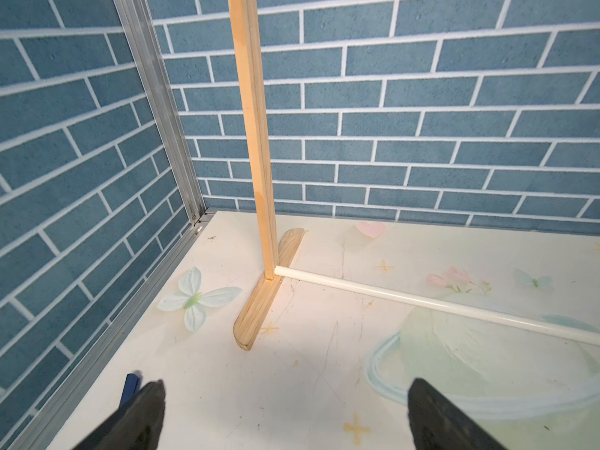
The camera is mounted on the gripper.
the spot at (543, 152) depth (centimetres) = 41
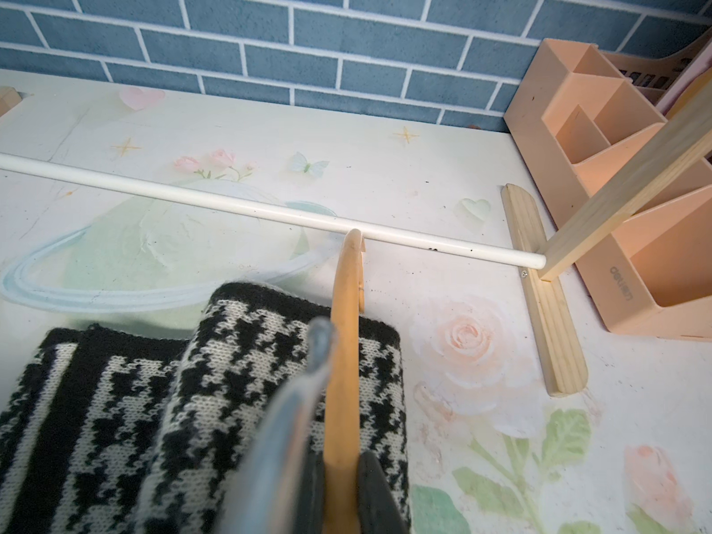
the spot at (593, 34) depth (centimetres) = 40
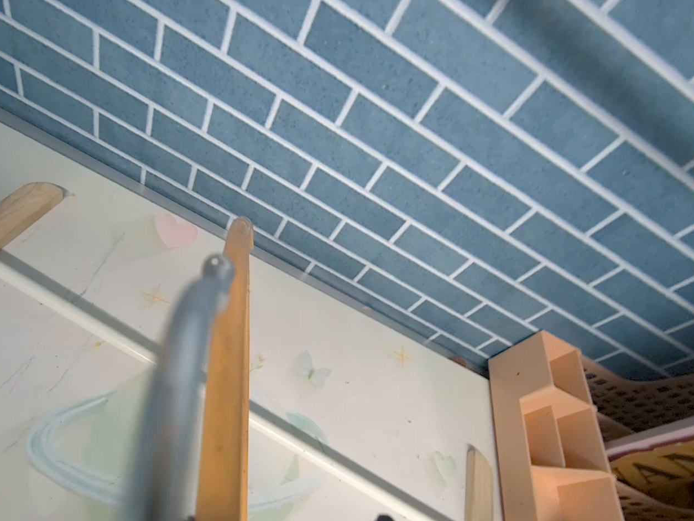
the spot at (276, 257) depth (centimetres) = 51
